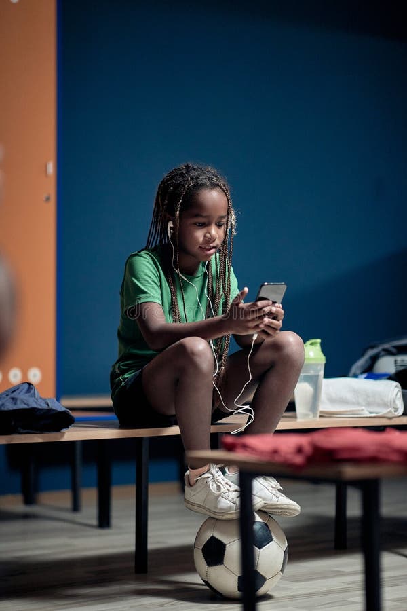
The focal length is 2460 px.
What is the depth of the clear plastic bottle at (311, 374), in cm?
715.0
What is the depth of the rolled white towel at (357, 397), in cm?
724.1
